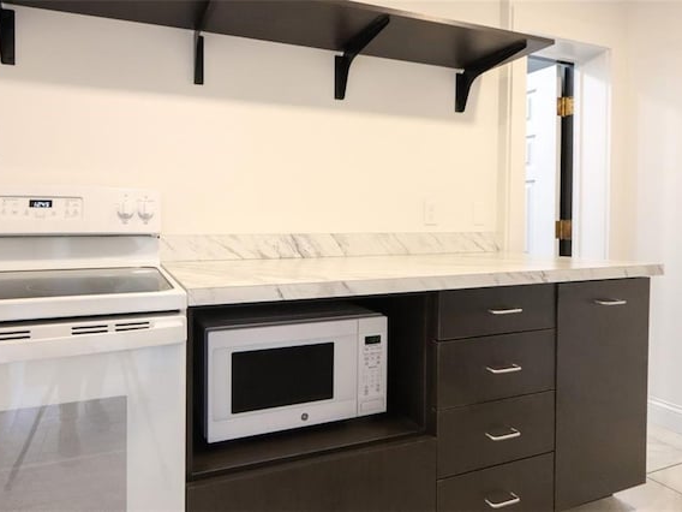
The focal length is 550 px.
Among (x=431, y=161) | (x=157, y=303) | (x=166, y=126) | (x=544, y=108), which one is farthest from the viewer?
(x=544, y=108)

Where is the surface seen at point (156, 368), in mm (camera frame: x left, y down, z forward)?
(381, 232, 1123)

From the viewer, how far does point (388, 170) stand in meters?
2.16

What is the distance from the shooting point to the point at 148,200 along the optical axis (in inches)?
62.0

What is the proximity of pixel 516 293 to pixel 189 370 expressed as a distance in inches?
37.1

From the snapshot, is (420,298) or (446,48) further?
(446,48)

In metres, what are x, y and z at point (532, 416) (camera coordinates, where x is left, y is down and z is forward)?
(-0.57, 0.48, 1.63)

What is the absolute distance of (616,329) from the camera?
178cm

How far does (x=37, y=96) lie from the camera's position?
161 cm

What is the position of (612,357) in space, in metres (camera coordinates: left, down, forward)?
(-0.88, 0.33, 1.78)

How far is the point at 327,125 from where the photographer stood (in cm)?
204

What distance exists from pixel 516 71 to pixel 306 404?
1.75 m

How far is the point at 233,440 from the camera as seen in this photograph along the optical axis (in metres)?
1.41

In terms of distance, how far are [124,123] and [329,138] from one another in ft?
2.37

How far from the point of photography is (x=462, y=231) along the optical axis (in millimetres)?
2321

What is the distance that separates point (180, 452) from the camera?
1158 millimetres

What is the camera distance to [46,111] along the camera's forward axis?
1616 mm

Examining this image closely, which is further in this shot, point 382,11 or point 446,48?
point 446,48

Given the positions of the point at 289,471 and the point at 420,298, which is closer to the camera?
the point at 289,471

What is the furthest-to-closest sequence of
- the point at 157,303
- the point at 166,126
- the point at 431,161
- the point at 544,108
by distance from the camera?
the point at 544,108, the point at 431,161, the point at 166,126, the point at 157,303

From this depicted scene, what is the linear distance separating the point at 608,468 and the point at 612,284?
0.59m

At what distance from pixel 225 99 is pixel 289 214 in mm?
453

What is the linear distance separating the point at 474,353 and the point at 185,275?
818 mm
